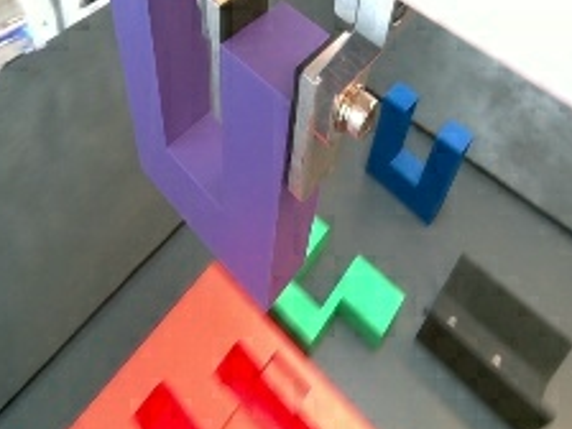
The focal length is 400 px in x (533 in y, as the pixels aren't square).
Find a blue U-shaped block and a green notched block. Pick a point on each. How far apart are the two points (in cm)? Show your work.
Blue U-shaped block: at (422, 187), depth ~ 48.8 cm
Green notched block: at (366, 297), depth ~ 42.6 cm
Gap across the image ~ 12.7 cm
Depth gap = 48.8 - 42.6 = 6.2 cm
Straight-line distance = sqrt(gap across the image**2 + depth gap**2) = sqrt(12.7**2 + 6.2**2) = 14.1 cm
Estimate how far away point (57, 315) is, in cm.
41.9
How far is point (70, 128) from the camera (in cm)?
42.1
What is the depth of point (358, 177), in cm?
54.7
